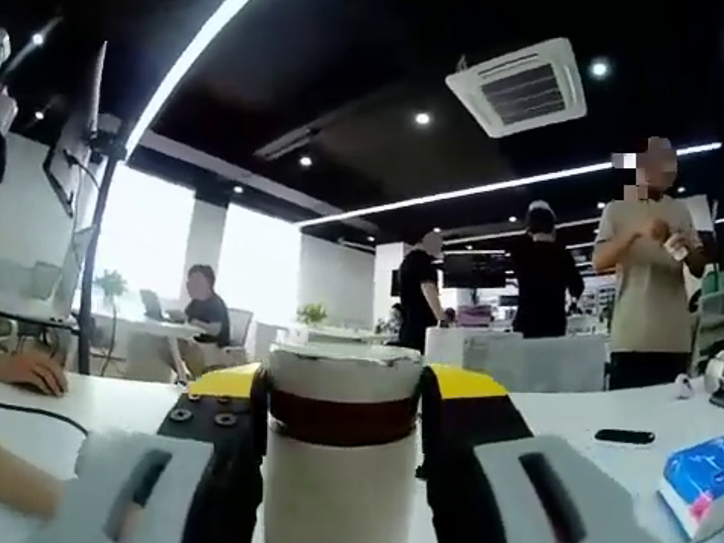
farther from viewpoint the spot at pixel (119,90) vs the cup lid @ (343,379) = spot at pixel (119,90)
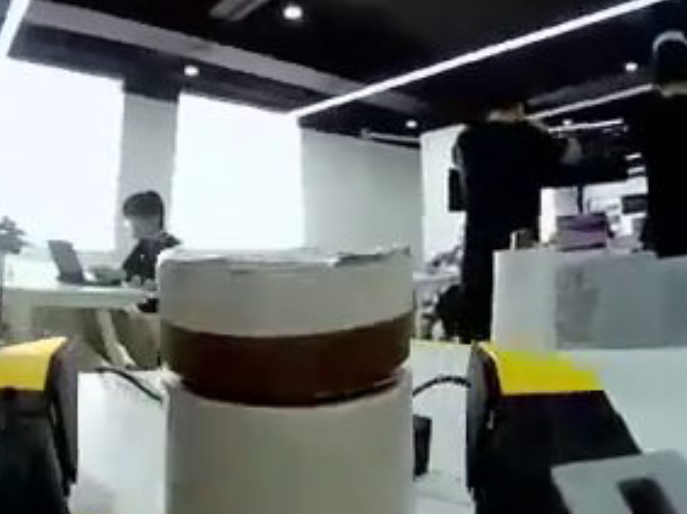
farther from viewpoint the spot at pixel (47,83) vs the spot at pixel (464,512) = spot at pixel (47,83)
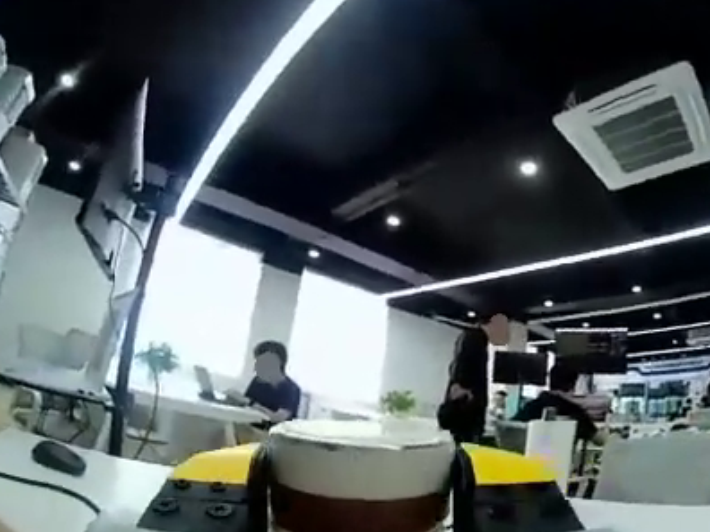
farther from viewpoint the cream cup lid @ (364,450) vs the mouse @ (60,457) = mouse
